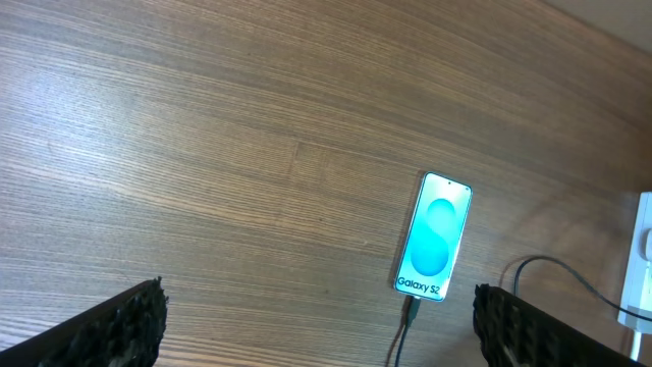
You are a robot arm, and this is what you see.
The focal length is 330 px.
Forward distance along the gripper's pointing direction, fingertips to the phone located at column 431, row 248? 9.9 inches
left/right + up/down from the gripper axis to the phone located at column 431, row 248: 4.9 inches to the right, 6.7 inches down
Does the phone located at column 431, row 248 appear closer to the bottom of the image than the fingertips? no
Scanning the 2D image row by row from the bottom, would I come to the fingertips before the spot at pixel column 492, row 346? no
